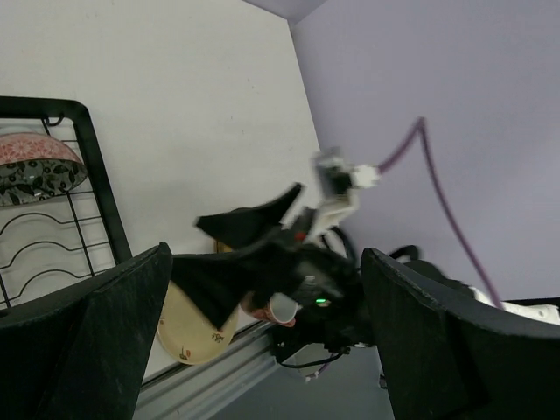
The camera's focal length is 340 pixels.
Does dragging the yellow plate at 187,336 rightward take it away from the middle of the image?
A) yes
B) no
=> B
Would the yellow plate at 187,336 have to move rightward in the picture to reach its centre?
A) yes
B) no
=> A
